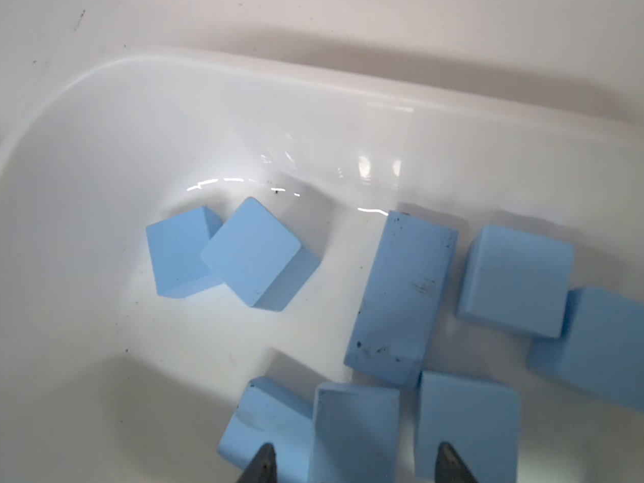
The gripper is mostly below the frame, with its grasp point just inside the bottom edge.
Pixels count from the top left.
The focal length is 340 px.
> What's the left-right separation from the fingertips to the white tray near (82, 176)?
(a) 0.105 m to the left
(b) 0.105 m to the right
a
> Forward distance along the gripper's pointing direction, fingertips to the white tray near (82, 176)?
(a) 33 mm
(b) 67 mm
b
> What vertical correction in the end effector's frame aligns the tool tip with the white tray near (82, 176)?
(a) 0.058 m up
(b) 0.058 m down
a
